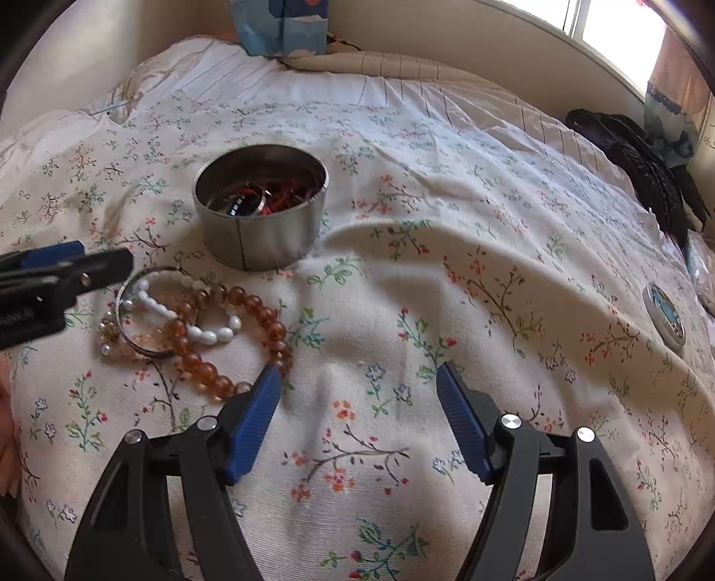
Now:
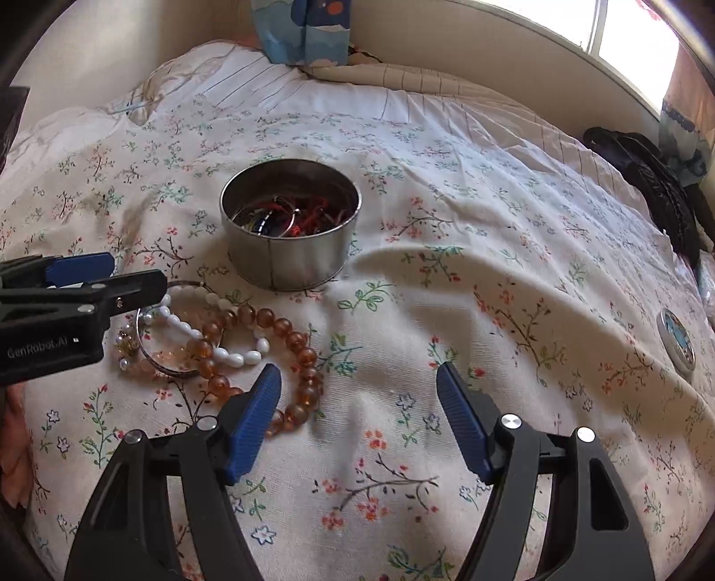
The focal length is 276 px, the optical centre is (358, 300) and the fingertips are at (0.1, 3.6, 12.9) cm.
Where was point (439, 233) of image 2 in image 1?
[409, 208]
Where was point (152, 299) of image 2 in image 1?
[118, 276]
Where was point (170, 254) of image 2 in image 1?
[149, 243]
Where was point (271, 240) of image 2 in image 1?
[240, 220]
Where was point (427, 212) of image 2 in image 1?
[397, 188]
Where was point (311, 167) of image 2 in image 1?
[283, 152]
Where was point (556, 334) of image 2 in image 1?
[532, 303]
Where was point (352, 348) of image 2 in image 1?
[319, 320]
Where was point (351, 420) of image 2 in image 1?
[319, 392]
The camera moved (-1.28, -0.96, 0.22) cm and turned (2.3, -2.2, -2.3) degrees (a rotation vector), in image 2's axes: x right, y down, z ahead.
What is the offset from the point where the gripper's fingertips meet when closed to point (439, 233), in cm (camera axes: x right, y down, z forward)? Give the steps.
Same point in image 1: (409, 208)
Lens distortion: too large to triangulate
Estimated depth ≈ 20.4 cm
Right of the camera ≈ 6.3 cm
Down from the camera ≈ -5.2 cm
Offset = (right, down, depth) − fingertips = (6.3, -5.2, 20.4) − (0.1, 3.6, 12.9) = (6.2, -8.8, 7.5) cm
Between the fingers? no
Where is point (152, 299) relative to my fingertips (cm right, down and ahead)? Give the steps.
Same point in image 1: (118, 276)
Lens distortion: too large to triangulate
Estimated depth ≈ 11.4 cm
Right of the camera ≈ -10.8 cm
Down from the camera ≈ -0.1 cm
Offset = (right, down, depth) − fingertips = (-10.8, -0.1, 11.4) − (0.1, 3.6, 12.9) = (-10.9, -3.7, -1.5) cm
Between the fingers? no
